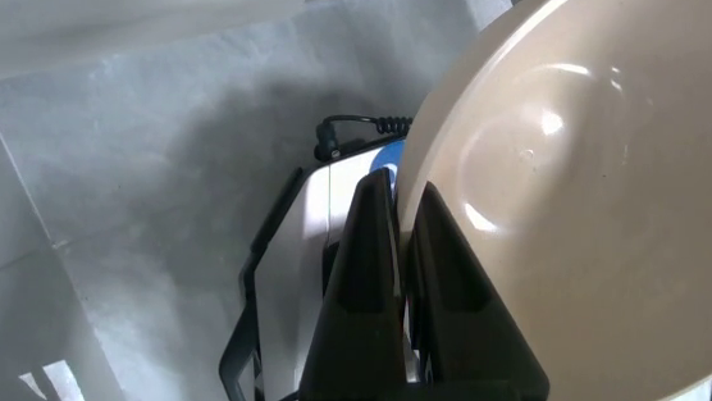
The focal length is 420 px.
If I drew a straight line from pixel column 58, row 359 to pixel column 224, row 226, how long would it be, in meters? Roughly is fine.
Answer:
0.29 m
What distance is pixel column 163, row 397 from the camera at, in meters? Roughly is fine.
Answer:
0.73 m
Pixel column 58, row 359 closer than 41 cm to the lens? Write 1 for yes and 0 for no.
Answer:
0
